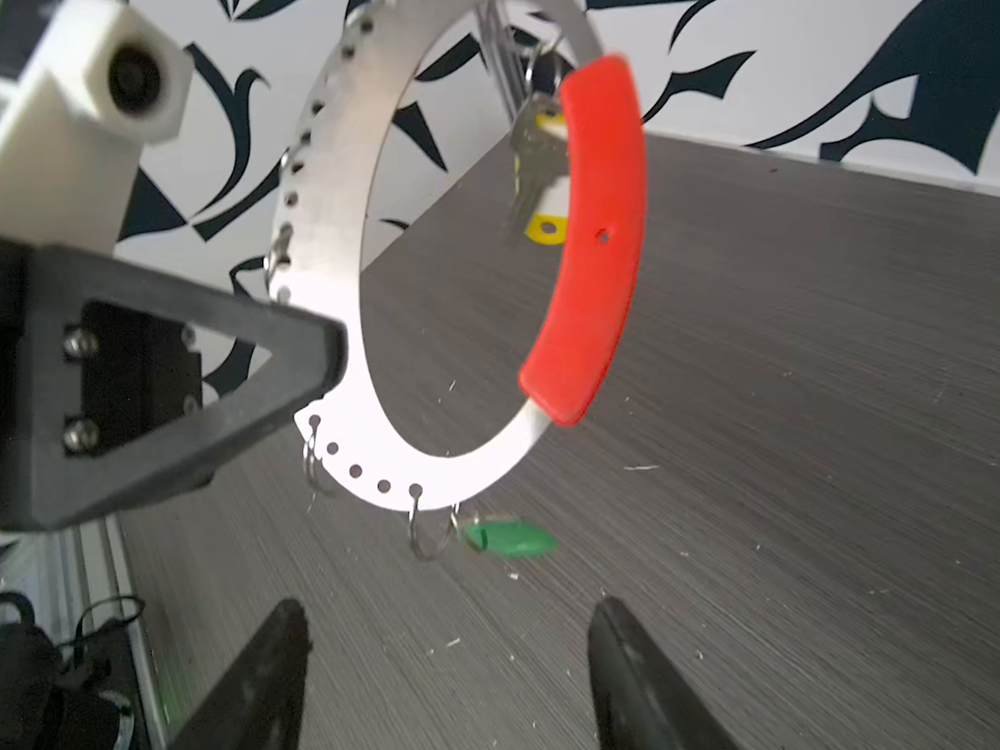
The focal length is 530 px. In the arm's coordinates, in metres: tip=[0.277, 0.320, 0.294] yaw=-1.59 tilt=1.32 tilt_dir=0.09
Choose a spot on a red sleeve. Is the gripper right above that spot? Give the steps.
Red sleeve: at (597, 234)
Where the gripper would land: below the picture
Error right in the picture ~ 0.045 m
Error up in the picture ~ 0.068 m
Picture right, in the arm's axes = (cos(yaw), sin(yaw)) = (cos(-1.59), sin(-1.59)) = (-0.019, -1.000)
Picture up, in the arm's axes = (-sin(yaw), cos(yaw)) = (1.000, -0.019)
Move = error right * picture right + error up * picture up = 0.045 * (-0.019, -1.000) + 0.068 * (1.000, -0.019) = (0.067, -0.046) m
New position = tip + move = (0.277, 0.320) + (0.067, -0.046) = (0.344, 0.274) m
Distance to move = sqrt(0.067**2 + (-0.046)**2) = 0.081 m
Lined up (within 0.02 m)? 0.081 >= 0.02, so no
